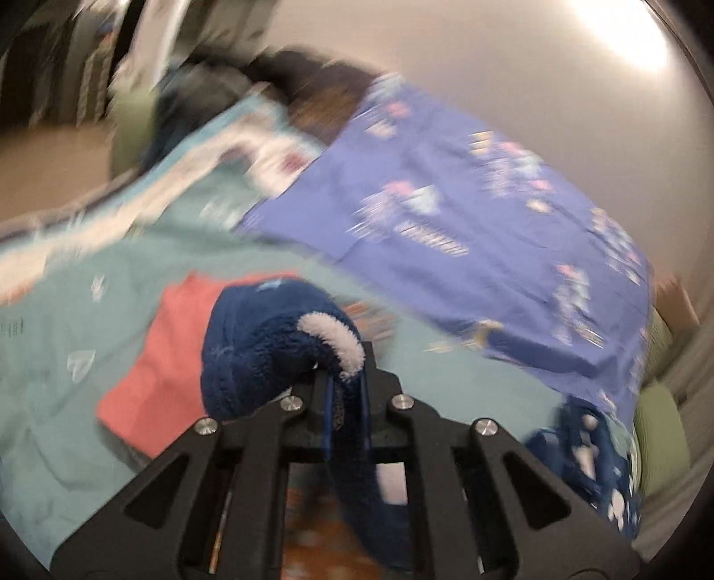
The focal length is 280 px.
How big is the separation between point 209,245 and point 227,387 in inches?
16.13

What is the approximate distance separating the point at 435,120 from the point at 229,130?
66.7 cm

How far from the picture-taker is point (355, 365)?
0.099 metres

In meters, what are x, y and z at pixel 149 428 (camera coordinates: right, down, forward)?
(-0.171, 0.127, 0.169)

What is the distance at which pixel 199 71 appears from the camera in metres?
0.569

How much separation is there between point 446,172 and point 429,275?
16.45 inches

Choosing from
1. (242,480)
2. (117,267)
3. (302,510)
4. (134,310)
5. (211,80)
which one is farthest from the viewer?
(211,80)

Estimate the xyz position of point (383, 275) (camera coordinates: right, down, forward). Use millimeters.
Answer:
(73, -13, 517)

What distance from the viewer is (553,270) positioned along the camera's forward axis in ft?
2.081

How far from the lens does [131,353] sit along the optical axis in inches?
10.15

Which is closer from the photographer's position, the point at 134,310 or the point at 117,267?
the point at 134,310

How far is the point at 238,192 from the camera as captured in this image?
0.585m

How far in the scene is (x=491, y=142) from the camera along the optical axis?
0.784 meters

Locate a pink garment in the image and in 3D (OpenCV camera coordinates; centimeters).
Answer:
(161,362), at (-18.8, 8.1, 22.7)

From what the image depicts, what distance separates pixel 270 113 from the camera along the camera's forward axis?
71.7 cm

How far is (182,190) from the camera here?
523 mm

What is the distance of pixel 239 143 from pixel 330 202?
309 millimetres

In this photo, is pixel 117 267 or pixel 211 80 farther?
pixel 211 80
